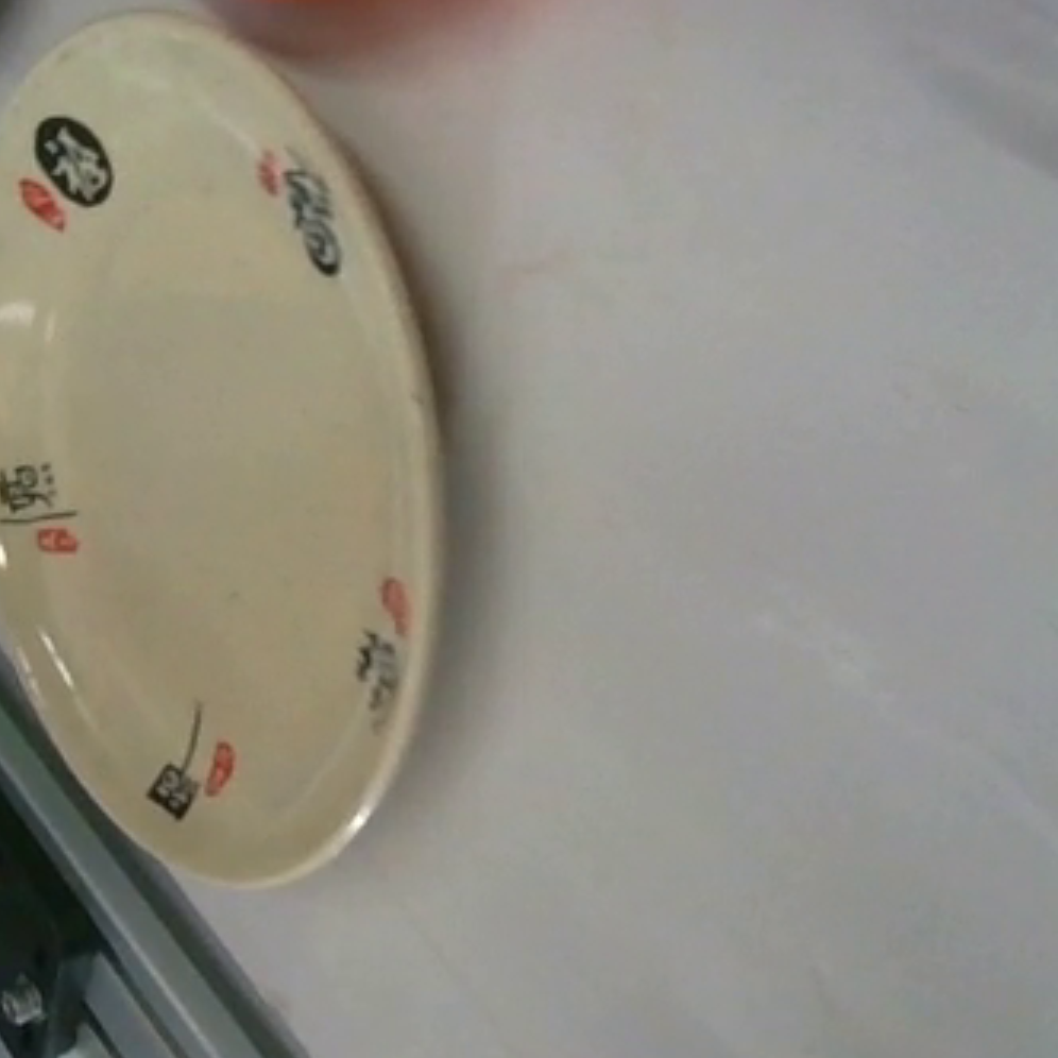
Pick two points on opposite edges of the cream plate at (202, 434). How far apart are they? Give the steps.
Physical size: about 14.8 cm
Edges: (157, 9), (245, 885)
Apparent size = sqrt((245 - 157)^2 + (885 - 9)^2) = 880 px
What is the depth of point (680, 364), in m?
0.157
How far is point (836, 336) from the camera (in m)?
0.141
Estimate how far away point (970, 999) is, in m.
0.147
